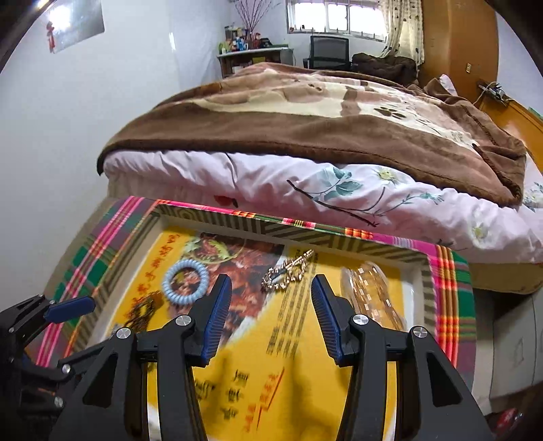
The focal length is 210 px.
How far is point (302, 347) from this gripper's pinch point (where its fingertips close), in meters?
0.076

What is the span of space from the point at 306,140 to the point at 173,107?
49.5 cm

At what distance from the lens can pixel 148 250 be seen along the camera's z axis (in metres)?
0.238

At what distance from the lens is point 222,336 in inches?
6.53

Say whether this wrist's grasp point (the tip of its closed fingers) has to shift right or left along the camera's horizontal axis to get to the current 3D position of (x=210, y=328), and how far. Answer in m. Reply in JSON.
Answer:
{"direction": "left", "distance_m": 0.025}

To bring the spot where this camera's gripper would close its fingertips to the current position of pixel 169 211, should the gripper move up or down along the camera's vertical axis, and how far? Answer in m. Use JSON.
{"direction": "up", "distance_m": 0.057}

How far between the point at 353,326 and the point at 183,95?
0.934m

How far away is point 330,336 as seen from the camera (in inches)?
3.09

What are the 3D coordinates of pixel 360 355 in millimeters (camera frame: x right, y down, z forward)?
(32, 45, 58)

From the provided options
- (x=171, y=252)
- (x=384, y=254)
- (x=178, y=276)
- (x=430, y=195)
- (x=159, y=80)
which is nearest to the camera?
(x=384, y=254)

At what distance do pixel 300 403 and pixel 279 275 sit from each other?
0.125 meters

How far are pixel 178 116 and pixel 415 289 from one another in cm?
75.5

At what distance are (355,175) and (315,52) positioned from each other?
2.228 metres

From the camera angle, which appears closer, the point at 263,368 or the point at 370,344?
the point at 370,344

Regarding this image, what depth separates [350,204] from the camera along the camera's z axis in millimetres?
366

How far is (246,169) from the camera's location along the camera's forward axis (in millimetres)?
423

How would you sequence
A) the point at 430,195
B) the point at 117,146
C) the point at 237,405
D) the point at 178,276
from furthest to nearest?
the point at 117,146 > the point at 430,195 > the point at 178,276 > the point at 237,405

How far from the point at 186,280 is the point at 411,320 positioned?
0.771 ft

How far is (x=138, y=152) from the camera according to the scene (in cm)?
49.2

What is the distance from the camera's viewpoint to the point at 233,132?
1.672 feet

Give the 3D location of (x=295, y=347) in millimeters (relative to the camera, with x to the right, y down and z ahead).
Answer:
(22, 102, 156)

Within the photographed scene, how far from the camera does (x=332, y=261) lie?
0.679 ft

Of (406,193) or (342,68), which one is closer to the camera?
(406,193)

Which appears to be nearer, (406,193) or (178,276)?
(178,276)

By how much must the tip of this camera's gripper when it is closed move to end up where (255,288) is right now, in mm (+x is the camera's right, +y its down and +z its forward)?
(-15, 22, 67)

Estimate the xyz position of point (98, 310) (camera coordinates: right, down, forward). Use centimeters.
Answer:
(-19.3, 9.4, 16.3)

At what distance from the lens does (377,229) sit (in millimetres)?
363
